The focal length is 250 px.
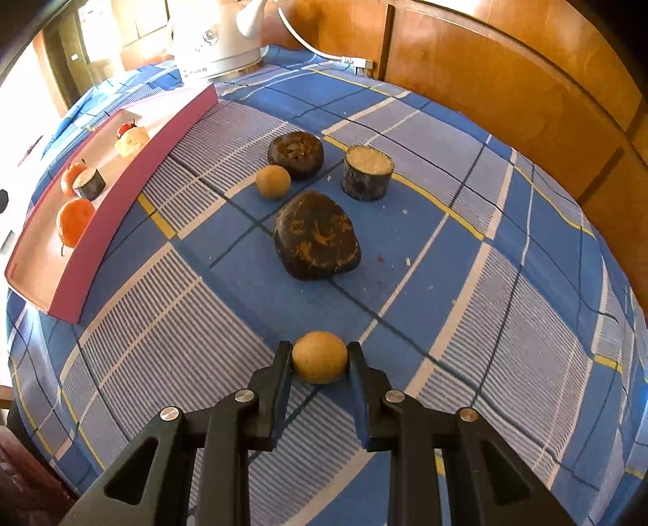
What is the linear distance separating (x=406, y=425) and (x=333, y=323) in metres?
0.07

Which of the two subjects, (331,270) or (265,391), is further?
(331,270)

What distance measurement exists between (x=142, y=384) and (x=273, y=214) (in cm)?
13.5

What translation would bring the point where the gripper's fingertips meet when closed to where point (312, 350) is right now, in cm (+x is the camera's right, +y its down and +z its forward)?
(-0.4, -0.7, -2.4)

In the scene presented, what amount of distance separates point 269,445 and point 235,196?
0.16m

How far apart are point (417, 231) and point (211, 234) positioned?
0.14m

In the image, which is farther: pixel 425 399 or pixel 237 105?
pixel 237 105

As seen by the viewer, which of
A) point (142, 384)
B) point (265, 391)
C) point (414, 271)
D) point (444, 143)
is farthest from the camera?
point (444, 143)

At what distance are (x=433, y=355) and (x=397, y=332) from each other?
0.082 feet

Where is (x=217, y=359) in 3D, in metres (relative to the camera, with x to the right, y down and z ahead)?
(-0.053, 0.040, 0.119)

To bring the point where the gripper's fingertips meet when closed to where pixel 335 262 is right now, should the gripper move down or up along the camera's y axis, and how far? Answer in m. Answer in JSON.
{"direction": "up", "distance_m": 0.047}

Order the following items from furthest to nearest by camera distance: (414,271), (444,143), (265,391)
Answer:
(444,143), (414,271), (265,391)

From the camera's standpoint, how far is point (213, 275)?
138 mm

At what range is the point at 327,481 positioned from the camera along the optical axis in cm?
9.3

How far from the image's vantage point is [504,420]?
0.344 feet

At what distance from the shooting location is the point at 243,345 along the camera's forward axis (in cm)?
12.3

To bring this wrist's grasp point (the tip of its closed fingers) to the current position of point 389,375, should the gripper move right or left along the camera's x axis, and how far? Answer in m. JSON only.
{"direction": "right", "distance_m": 0.035}

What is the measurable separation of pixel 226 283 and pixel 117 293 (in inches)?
3.29

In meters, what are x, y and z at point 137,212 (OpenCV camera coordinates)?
(-0.146, -0.057, 0.156)

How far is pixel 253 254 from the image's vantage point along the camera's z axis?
0.479ft

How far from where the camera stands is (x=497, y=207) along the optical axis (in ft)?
0.58

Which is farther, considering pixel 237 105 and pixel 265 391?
pixel 237 105

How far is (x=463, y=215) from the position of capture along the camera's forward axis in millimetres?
168

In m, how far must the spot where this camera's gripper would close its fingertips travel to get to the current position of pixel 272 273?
0.05

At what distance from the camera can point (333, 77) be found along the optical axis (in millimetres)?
273

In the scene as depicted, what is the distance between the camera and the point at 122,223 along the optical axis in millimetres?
151

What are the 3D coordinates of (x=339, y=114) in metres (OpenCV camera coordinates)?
(0.022, -0.179, 0.220)
